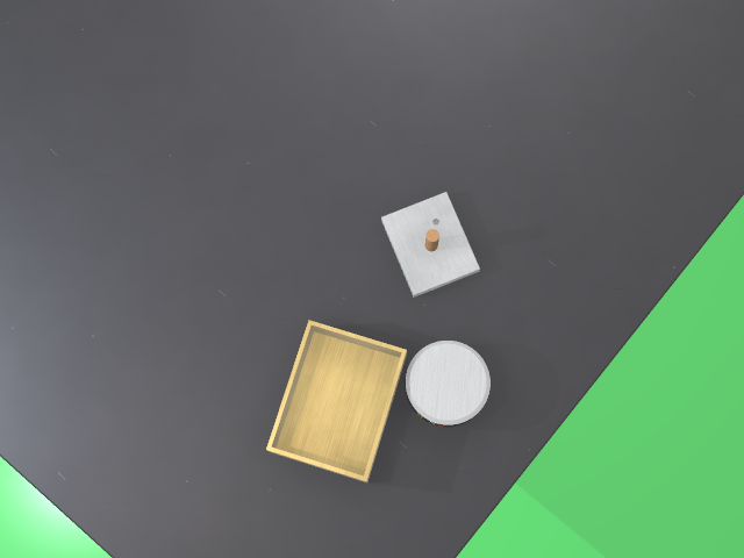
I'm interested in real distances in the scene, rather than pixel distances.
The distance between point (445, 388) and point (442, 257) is 14 centimetres.
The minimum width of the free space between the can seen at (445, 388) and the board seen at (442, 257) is 6 centimetres.
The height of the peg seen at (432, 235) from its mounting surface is 4 centimetres.
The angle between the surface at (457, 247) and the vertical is 90°.
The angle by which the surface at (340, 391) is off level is 0°.
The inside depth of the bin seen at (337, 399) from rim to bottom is 4 centimetres.
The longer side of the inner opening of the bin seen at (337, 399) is 13 centimetres.
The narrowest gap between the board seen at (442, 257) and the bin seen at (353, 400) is 6 centimetres.
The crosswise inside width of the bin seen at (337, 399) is 9 centimetres.
